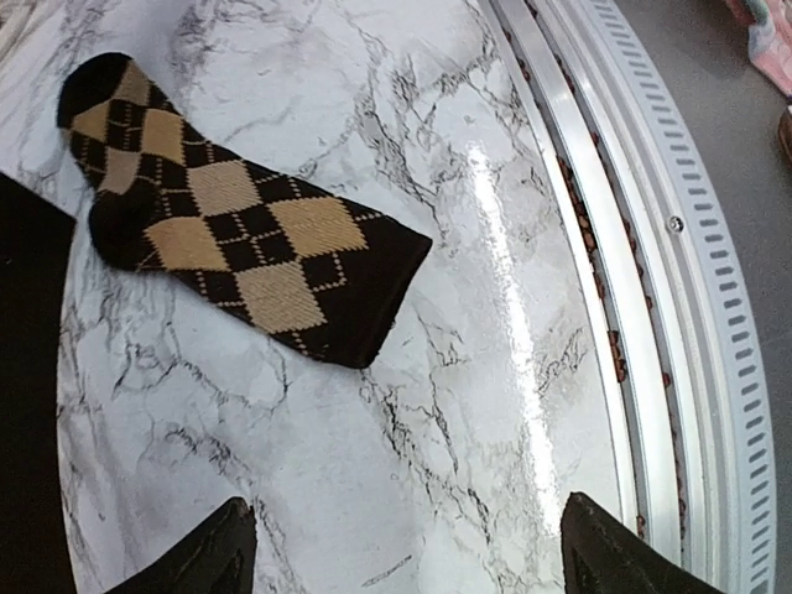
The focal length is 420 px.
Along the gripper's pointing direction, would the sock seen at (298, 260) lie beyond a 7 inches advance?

No

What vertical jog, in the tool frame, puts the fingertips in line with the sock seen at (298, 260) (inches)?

Around 1.0 inches up, I think.

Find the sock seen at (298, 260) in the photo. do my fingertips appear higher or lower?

In the photo, the fingertips appear lower than the sock seen at (298, 260).

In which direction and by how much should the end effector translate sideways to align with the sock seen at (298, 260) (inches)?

2.0 inches to the left to line up with the sock seen at (298, 260).

